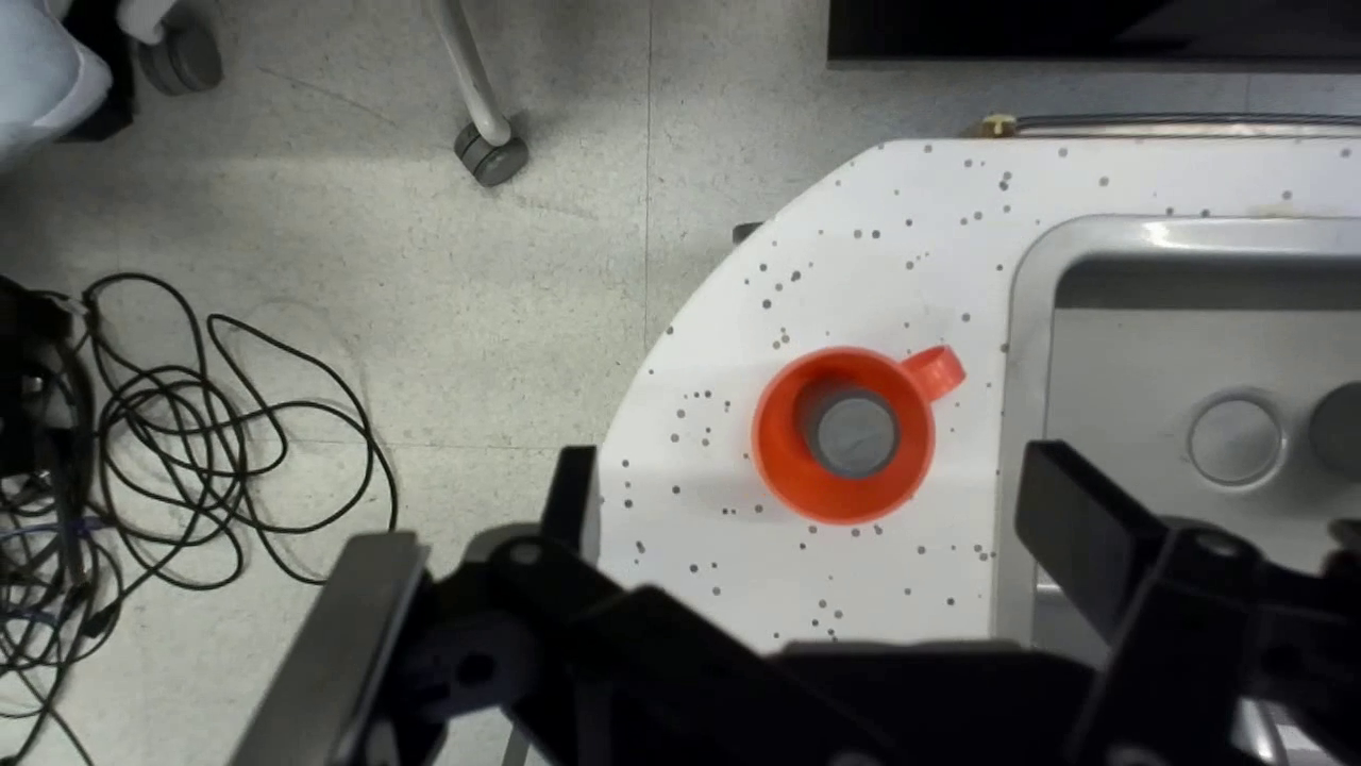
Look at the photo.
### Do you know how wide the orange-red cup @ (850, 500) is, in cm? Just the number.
5.8

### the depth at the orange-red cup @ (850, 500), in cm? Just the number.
26.7

